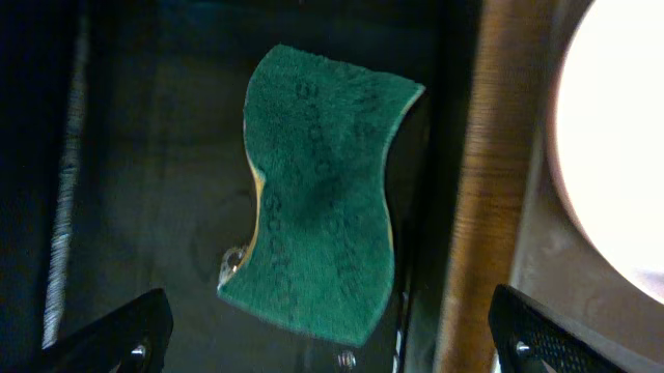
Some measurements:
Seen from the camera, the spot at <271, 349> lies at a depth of 17.5 cm.
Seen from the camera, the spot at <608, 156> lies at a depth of 17.4 cm.
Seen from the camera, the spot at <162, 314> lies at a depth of 9.2 cm.
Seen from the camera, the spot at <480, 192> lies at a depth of 17.0 cm.
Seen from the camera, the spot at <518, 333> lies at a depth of 8.2 cm.
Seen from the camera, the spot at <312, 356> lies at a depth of 17.5 cm.
